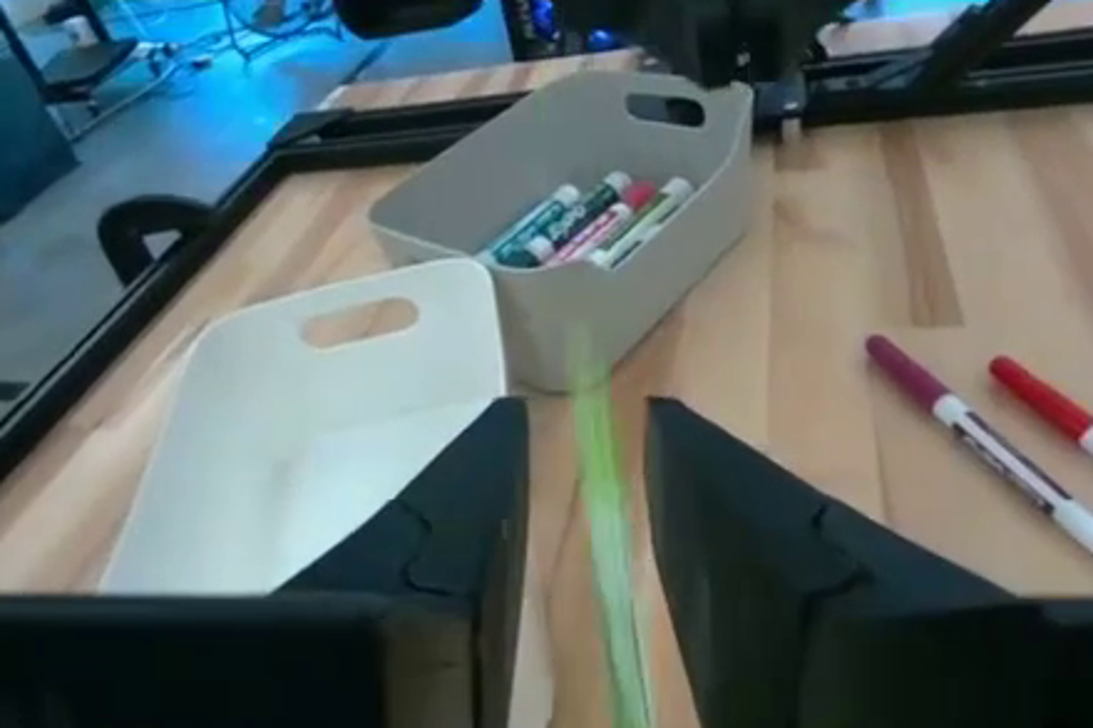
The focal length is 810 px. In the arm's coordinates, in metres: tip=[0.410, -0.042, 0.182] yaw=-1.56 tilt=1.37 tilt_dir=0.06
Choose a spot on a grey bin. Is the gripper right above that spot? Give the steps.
Grey bin: pixel (587, 217)
Spot straight below the gripper: below the picture
Offset right in the picture ≈ -0.004 m
Offset up in the picture ≈ 0.366 m
Picture right, in the arm's axes = (cos(yaw), sin(yaw)) = (cos(-1.56), sin(-1.56)) = (0.011, -1.000)
Picture up, in the arm's axes = (-sin(yaw), cos(yaw)) = (1.000, 0.011)
Move = offset right * picture right + offset up * picture up = -0.004 * (0.011, -1.000) + 0.366 * (1.000, 0.011) = (0.366, 0.008) m
Target = tip + move = (0.410, -0.042) + (0.366, 0.008) = (0.776, -0.034) m
Distance to move = sqrt(0.366^2 + 0.008^2) = 0.366 m
Lined up (within 0.02 m)? 0.366 >= 0.02, so no
